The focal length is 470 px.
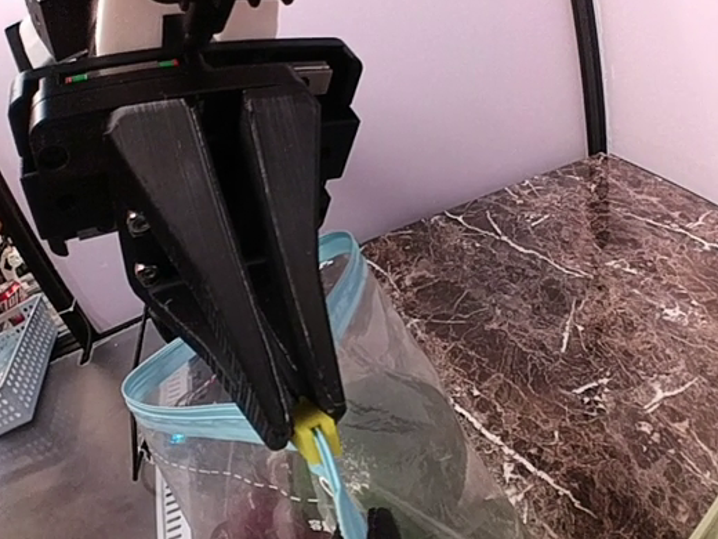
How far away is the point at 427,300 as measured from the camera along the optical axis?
0.585 meters

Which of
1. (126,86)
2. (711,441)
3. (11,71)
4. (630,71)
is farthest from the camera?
(630,71)

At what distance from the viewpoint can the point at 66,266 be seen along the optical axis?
2.217ft

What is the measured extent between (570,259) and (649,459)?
303mm

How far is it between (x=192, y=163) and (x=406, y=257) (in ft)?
1.943

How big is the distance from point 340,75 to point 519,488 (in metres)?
0.343

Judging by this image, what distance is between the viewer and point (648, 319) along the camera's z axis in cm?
44.6

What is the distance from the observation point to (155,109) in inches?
3.71

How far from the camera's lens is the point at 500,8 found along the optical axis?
2.233ft

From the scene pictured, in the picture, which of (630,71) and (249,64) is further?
(630,71)

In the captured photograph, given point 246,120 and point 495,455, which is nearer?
point 246,120

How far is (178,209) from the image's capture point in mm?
92

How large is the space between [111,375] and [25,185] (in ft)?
2.075

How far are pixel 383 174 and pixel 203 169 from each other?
2.175ft

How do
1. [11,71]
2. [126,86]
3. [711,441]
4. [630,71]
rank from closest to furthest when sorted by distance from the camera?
[126,86], [711,441], [11,71], [630,71]

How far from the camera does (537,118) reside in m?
0.785

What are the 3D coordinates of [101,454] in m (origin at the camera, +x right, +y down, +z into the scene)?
(-0.322, 0.226, 0.499)

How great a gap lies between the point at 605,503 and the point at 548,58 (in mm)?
725

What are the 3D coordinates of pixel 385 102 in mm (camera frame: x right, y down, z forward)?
(41, -255, 695)

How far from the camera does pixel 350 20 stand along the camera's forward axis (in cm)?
62.7

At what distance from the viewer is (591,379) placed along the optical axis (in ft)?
1.345

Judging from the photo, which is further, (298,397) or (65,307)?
(65,307)

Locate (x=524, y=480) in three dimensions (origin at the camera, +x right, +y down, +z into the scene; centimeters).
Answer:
(13.7, 17.3, 34.9)
